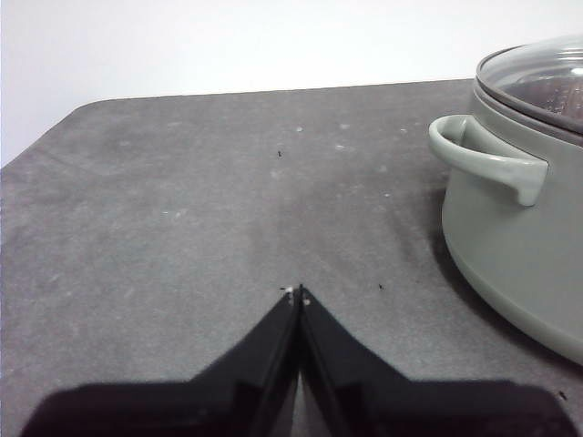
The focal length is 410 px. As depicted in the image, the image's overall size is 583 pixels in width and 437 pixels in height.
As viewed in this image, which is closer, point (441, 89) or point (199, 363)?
point (199, 363)

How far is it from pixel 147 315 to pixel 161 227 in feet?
0.379

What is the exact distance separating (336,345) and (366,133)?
19.53 inches

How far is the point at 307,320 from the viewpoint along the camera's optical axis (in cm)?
10.6

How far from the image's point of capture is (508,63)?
29.6 cm

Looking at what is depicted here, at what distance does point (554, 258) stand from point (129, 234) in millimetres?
332

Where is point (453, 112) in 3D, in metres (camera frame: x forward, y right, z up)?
(0.613, 0.228, 0.158)

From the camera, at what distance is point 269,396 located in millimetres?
80

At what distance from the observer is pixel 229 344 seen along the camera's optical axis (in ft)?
0.882

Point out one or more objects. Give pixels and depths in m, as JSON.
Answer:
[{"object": "sage-green pot", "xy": [510, 237], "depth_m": 0.226}]

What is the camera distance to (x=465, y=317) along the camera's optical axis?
279 mm

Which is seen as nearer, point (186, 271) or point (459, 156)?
point (459, 156)

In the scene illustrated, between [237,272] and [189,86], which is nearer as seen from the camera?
[237,272]

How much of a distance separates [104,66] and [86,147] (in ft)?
0.731

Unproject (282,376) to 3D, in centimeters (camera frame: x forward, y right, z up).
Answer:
(9.6, -0.4, -3.7)

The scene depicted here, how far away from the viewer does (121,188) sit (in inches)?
18.07

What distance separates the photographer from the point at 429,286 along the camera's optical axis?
1.002 feet

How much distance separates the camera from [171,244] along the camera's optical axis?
36.6 cm
